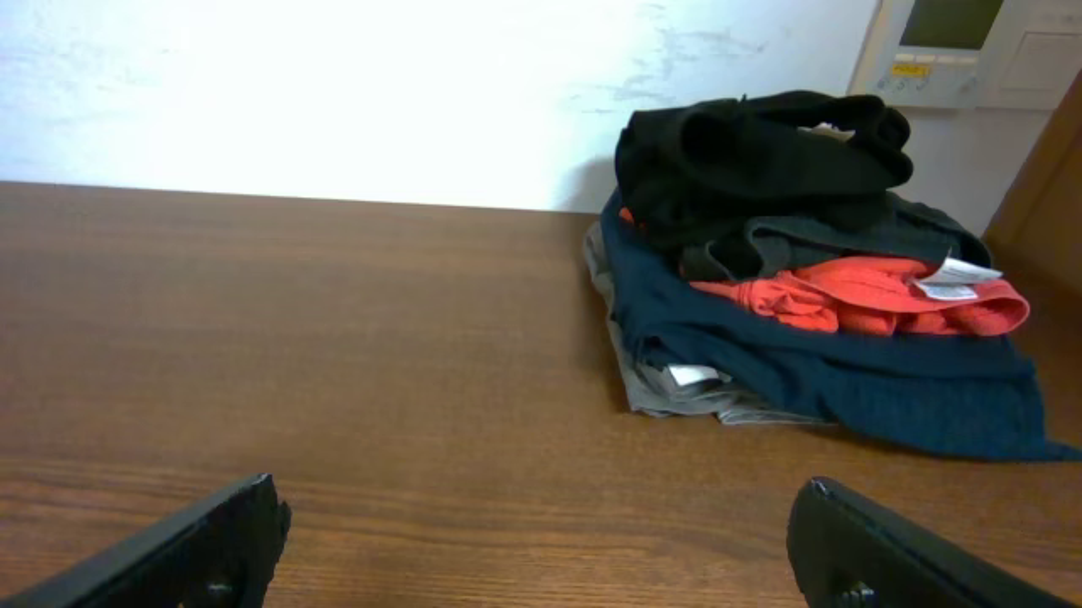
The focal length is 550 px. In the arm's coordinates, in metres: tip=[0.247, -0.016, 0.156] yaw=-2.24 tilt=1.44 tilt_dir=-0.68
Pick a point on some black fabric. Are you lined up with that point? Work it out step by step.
Black fabric: pixel (722, 162)
Going straight down, the gripper lands: below the picture
Gap right in the picture ~ 0.128 m
Gap up in the picture ~ 0.306 m
Picture right, in the arm's axes = (cos(yaw), sin(yaw)) = (cos(-2.24), sin(-2.24)) = (-0.620, -0.784)
Picture up, in the arm's axes = (-sin(yaw), cos(yaw)) = (0.784, -0.620)
Move = gap right * picture right + gap up * picture up = 0.128 * (-0.620, -0.784) + 0.306 * (0.784, -0.620) = (0.161, -0.290) m
Target = tip + move = (0.247, -0.016) + (0.161, -0.290) = (0.408, -0.306) m
Distance to move = sqrt(0.161**2 + (-0.290)**2) = 0.332 m
Lined up (within 0.02 m)? 0.332 >= 0.02, so no
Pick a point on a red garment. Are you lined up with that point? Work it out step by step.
Red garment: pixel (851, 294)
Going straight down, the gripper lands: below the picture
Gap right in the picture ~ 0.204 m
Gap up in the picture ~ 0.234 m
Picture right, in the arm's axes = (cos(yaw), sin(yaw)) = (cos(-2.24), sin(-2.24)) = (-0.620, -0.784)
Picture up, in the arm's axes = (-sin(yaw), cos(yaw)) = (0.784, -0.620)
Move = gap right * picture right + gap up * picture up = 0.204 * (-0.620, -0.784) + 0.234 * (0.784, -0.620) = (0.057, -0.305) m
Target = tip + move = (0.247, -0.016) + (0.057, -0.305) = (0.304, -0.321) m
Distance to move = sqrt(0.057**2 + (-0.305)**2) = 0.310 m
Lined up (within 0.02 m)? 0.310 >= 0.02, so no
